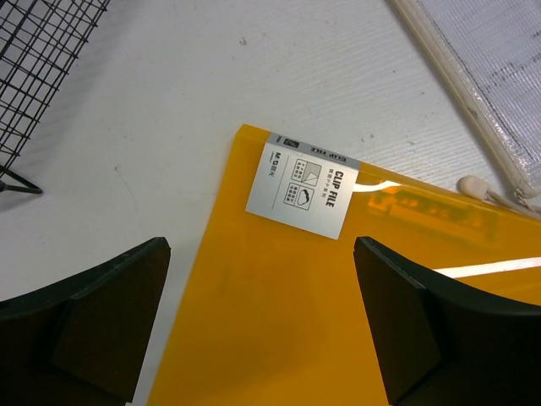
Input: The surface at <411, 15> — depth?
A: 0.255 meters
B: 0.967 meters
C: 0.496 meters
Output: A: 0.255 meters
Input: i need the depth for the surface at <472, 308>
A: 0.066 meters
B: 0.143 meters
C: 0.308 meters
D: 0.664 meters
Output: A: 0.066 meters
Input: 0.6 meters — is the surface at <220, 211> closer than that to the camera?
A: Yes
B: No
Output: A: Yes
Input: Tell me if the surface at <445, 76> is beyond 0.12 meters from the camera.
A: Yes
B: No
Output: A: Yes
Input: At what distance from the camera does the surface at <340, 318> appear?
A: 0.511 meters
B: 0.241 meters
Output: B: 0.241 meters
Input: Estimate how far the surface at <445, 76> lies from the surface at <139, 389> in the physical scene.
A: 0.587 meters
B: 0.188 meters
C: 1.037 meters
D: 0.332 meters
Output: D: 0.332 meters
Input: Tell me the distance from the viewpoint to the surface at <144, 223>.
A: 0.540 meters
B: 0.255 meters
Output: B: 0.255 meters
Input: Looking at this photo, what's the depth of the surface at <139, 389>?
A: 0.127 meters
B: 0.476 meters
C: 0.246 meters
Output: C: 0.246 meters
